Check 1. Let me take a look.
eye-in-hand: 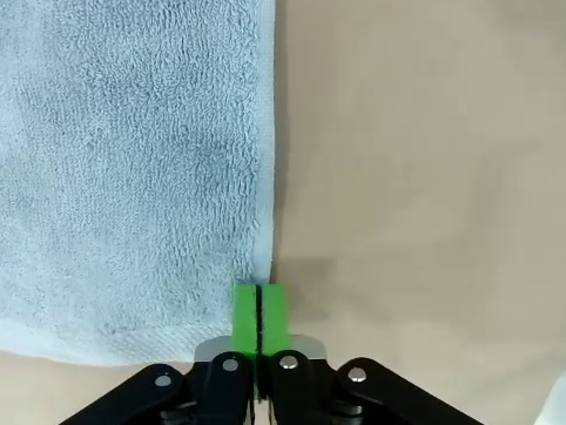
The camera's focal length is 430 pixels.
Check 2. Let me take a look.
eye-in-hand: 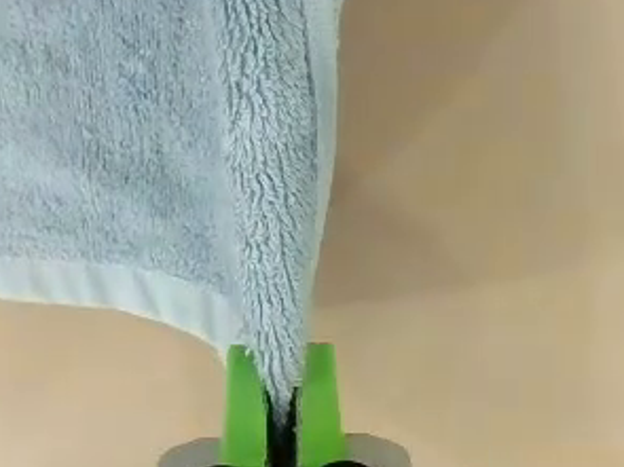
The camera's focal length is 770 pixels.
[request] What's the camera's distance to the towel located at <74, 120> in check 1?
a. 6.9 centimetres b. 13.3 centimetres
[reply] b.
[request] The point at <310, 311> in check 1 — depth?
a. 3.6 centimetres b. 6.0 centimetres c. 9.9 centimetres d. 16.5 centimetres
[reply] d.
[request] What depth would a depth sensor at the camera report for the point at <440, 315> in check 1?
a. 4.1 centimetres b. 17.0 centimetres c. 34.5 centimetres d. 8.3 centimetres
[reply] b.
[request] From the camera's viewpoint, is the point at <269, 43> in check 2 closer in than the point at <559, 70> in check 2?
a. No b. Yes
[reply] b.
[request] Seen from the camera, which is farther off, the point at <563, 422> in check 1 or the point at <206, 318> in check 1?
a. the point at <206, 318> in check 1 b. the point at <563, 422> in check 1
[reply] b.
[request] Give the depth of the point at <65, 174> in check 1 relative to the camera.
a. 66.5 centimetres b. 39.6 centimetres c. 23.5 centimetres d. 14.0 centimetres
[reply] d.
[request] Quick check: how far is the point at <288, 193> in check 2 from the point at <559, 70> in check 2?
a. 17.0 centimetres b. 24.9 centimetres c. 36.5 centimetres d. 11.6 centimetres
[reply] d.
